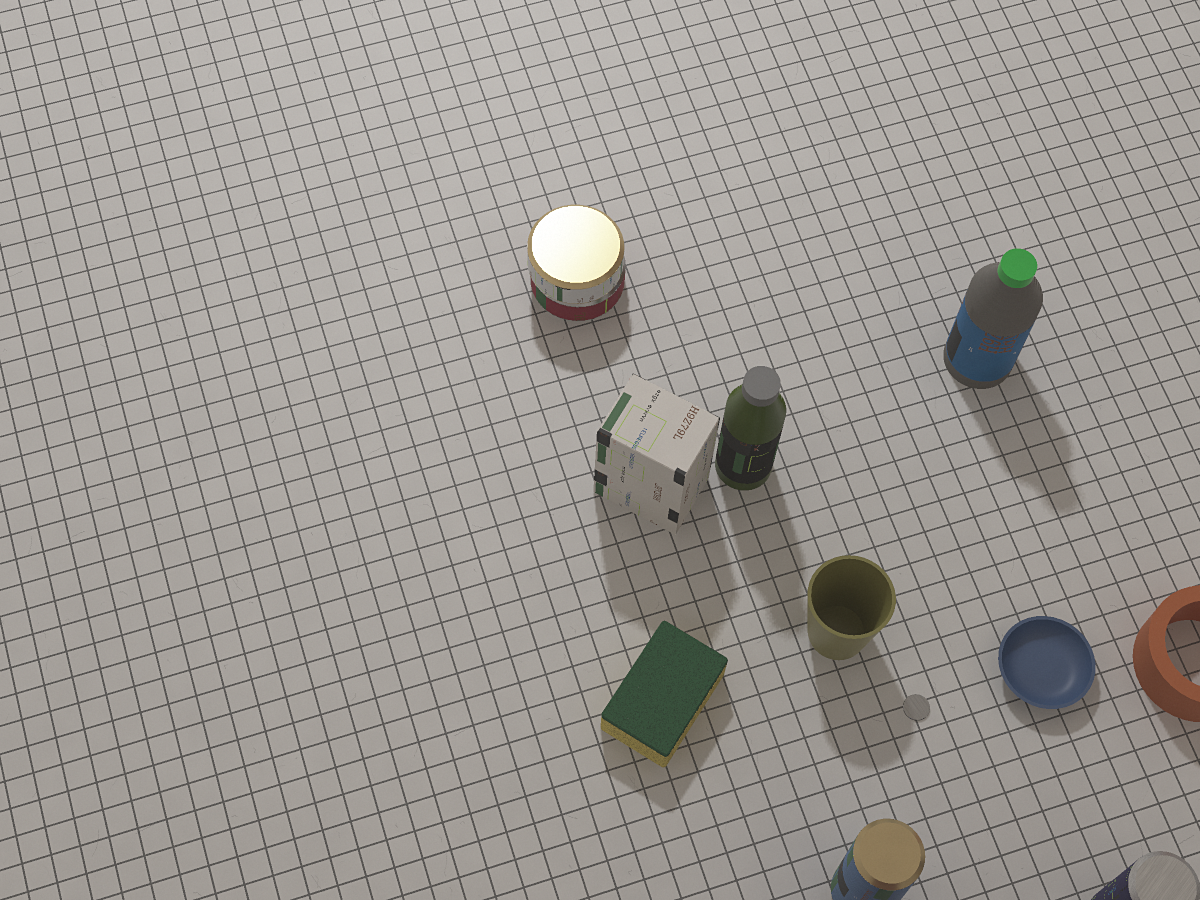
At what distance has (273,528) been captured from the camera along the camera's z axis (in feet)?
5.563

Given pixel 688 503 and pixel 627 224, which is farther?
pixel 627 224

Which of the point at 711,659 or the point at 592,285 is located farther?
the point at 592,285

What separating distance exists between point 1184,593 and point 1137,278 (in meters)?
0.327

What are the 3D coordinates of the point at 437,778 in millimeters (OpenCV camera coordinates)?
(-131, 265, 1610)

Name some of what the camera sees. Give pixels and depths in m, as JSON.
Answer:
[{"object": "sponge", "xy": [663, 693], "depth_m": 1.604}, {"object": "bottle", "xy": [751, 430], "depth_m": 1.616}]

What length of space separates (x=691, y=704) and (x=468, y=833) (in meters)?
0.206

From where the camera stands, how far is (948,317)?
1797 mm

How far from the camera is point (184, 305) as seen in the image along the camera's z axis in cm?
178.1

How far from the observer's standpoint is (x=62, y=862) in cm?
157.4

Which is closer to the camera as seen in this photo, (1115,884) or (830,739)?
(1115,884)

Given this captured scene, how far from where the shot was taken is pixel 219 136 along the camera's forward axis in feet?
6.087

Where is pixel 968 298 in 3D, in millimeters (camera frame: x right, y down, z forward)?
(310, -127, 1675)

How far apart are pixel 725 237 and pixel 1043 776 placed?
560 mm

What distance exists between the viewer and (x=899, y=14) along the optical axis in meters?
1.933

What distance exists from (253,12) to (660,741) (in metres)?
0.823

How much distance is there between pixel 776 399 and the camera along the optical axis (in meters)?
1.603

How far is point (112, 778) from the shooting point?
1603 millimetres
